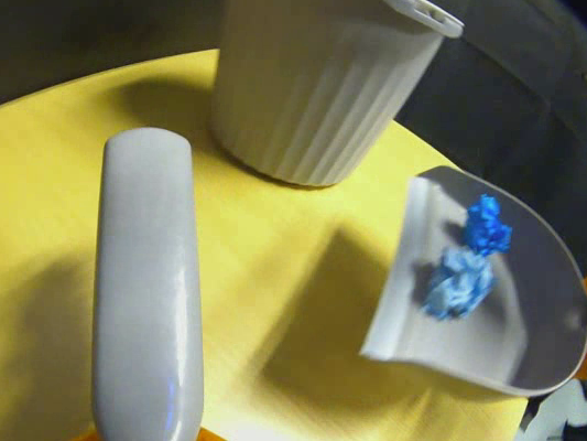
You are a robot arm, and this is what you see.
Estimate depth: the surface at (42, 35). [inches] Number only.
11.3

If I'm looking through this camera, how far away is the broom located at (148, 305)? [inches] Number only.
3.8

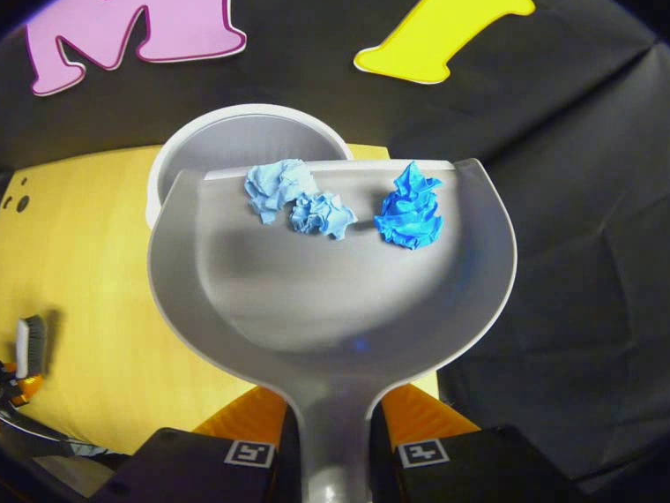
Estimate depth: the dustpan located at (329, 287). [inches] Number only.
6.8

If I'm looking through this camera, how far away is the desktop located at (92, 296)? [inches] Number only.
11.2

